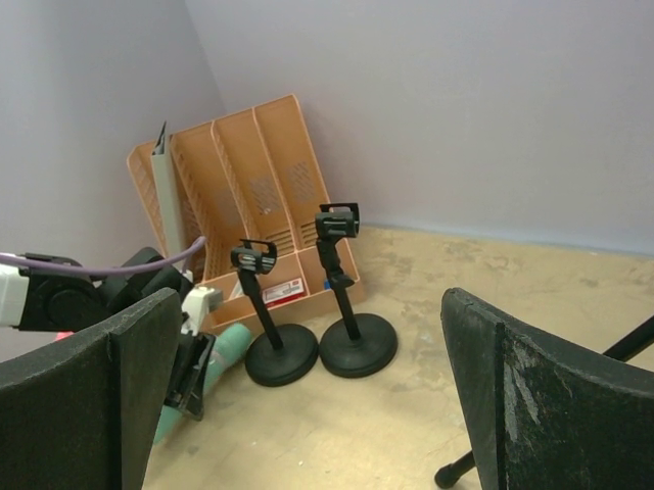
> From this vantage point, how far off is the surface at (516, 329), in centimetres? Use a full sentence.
The surface at (516, 329) appears at a camera distance of 10.4 cm.
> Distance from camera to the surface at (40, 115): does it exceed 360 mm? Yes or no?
yes
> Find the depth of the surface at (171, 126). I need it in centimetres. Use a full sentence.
The camera is separated from the surface at (171, 126) by 89.1 cm.
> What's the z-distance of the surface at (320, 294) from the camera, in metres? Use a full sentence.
The distance from the camera to the surface at (320, 294) is 0.692 m.
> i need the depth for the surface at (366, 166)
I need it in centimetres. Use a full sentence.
From the lens, the surface at (366, 166) is about 86.8 cm away.
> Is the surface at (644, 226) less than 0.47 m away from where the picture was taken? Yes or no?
no
